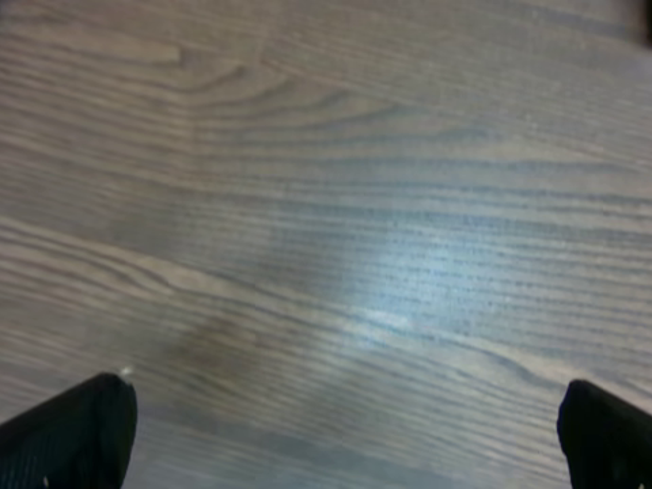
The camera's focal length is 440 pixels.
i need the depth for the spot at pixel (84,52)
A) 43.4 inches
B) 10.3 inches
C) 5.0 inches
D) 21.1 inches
B) 10.3 inches
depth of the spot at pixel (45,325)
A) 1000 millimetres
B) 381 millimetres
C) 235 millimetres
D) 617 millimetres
C) 235 millimetres
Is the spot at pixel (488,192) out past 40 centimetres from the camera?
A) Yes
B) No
B) No
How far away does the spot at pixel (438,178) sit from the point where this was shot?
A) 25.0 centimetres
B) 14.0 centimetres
A) 25.0 centimetres
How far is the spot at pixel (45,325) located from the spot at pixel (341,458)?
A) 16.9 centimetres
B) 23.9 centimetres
A) 16.9 centimetres
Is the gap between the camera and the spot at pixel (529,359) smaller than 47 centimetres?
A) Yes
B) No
A) Yes
